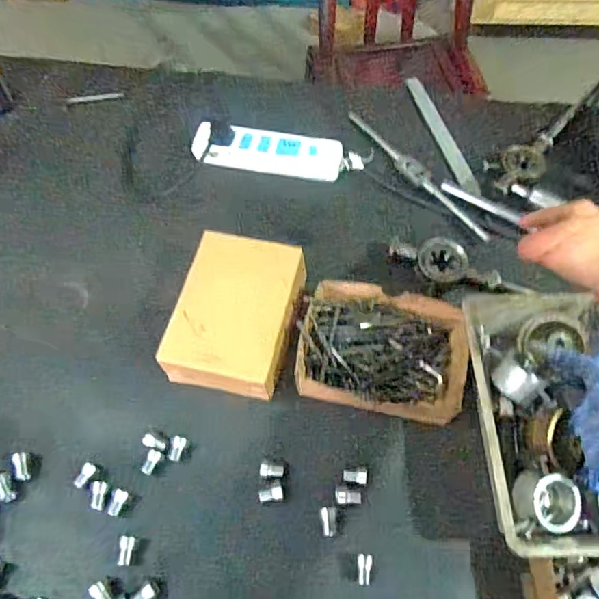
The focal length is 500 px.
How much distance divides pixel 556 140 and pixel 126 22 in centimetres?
161.5

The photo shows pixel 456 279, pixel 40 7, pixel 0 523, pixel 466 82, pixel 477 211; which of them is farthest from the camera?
pixel 40 7

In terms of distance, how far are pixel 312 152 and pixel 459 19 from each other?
84.8 centimetres

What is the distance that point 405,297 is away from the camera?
56.5 cm

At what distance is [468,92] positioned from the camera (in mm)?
1184

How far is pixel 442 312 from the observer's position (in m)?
0.561

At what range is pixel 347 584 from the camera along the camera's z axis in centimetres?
45.2

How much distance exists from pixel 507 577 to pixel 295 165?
529 mm

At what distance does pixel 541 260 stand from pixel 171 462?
0.401 metres

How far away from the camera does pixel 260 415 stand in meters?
0.521

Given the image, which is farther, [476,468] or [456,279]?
[456,279]

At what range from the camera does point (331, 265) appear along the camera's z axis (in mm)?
680

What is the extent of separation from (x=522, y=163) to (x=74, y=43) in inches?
62.80

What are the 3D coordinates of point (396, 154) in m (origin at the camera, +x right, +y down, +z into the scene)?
(0.138, -0.205, 0.710)

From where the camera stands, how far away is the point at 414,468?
505 millimetres

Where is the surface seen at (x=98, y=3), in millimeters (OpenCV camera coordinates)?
(-714, -1049, 1782)

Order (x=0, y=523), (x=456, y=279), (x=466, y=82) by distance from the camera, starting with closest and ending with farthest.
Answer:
(x=0, y=523) < (x=456, y=279) < (x=466, y=82)

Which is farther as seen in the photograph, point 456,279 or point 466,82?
point 466,82

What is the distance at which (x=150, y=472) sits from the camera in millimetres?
499

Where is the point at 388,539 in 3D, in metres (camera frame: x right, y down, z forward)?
(0.083, 0.224, 0.469)

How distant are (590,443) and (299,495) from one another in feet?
0.893

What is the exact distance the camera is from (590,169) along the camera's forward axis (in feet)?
2.443

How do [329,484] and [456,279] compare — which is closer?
[329,484]
